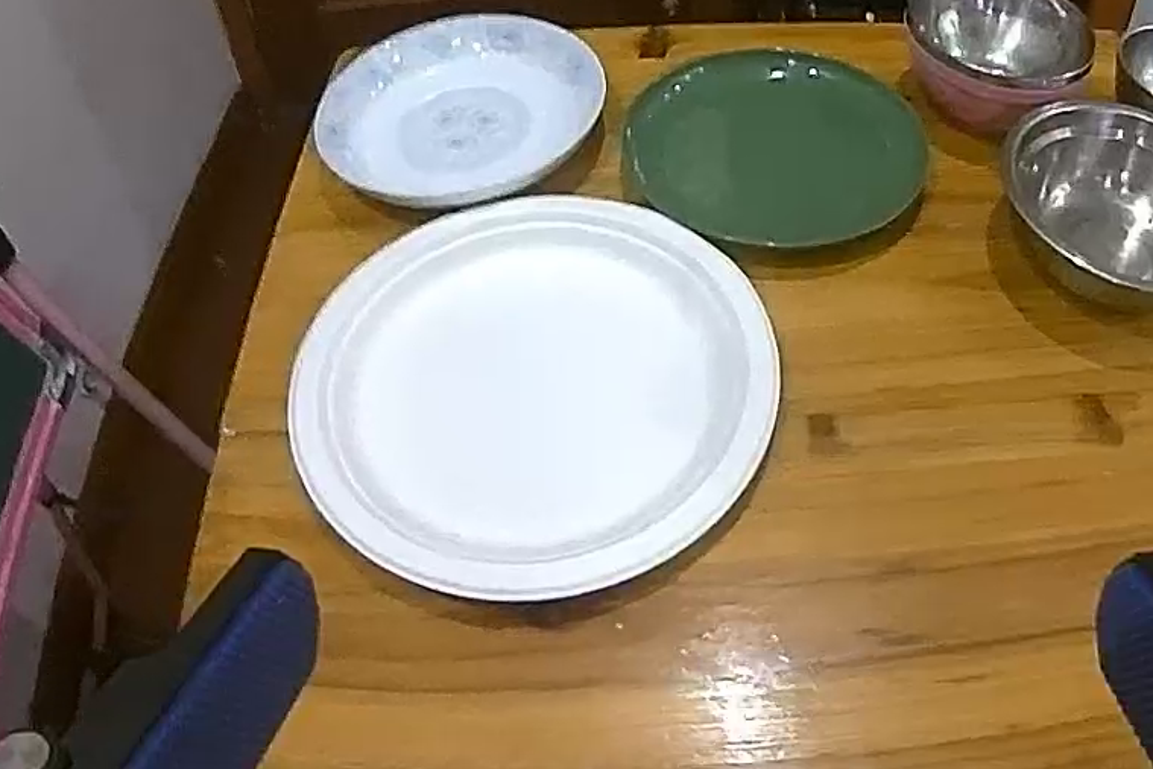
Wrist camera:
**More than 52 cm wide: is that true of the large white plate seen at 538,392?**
no

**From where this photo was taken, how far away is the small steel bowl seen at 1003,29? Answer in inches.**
approximately 22.2 in

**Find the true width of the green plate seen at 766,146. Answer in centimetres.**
approximately 17.4 cm

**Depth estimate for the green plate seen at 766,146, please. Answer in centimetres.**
approximately 54.2 cm

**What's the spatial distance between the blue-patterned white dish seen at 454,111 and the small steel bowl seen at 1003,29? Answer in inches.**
approximately 13.9 in

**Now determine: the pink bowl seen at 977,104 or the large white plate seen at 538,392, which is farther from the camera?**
the pink bowl

